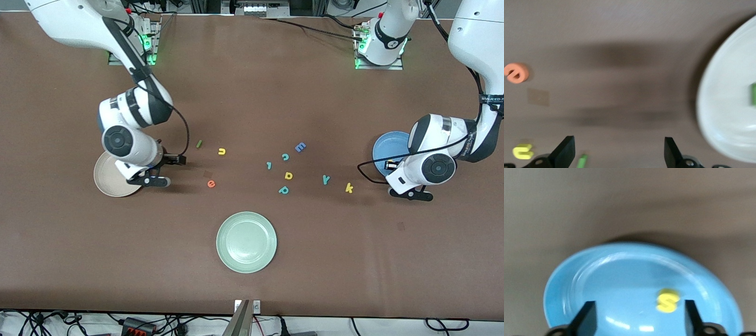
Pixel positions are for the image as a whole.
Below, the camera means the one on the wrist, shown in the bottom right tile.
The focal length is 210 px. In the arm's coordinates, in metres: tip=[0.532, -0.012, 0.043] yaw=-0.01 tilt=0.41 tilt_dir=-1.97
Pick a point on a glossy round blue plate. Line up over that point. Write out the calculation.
Glossy round blue plate: pixel (603, 282)
Where the gripper would land: (650, 274)
Offset right in the image ≈ -0.048 m
Offset up in the image ≈ -0.014 m
Image right, in the arm's axes = (cos(yaw), sin(yaw)) = (cos(-0.01), sin(-0.01)) = (1.000, -0.010)
Image up, in the arm's axes = (-sin(yaw), cos(yaw)) = (0.010, 1.000)
Move = offset right × image right + offset up × image up = -0.048 × (1.000, -0.010) + (-0.014) × (0.010, 1.000) = (-0.048, -0.014) m
Goal = tip + move = (0.532, -0.012) + (-0.048, -0.014) = (0.484, -0.026) m
Length of the move = √((-0.048)² + (-0.014)²) = 0.050 m
Lined up to begin with (within 0.02 m)? 0.050 ≥ 0.02, so no
